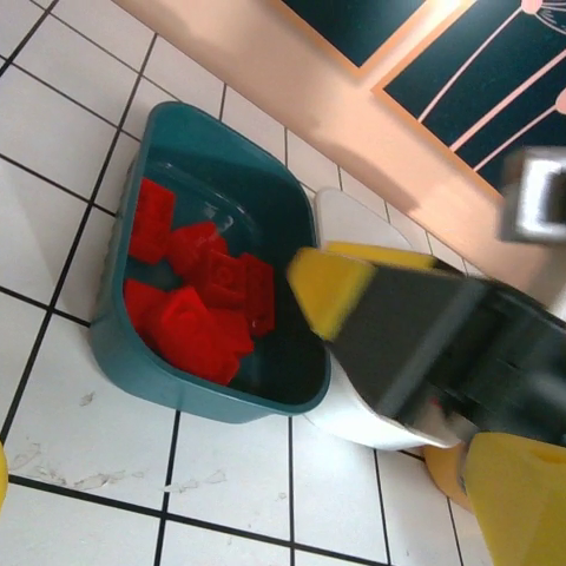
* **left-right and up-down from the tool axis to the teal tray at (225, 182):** Left by 0.5 cm, down by 3.4 cm.
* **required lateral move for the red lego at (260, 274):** Right.
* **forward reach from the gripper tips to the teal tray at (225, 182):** 36.3 cm.
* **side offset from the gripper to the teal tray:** Left by 0.5 cm.
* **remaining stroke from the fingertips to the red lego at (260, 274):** 28.5 cm.
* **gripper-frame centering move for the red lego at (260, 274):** Right by 2.4 cm, down by 9.3 cm.
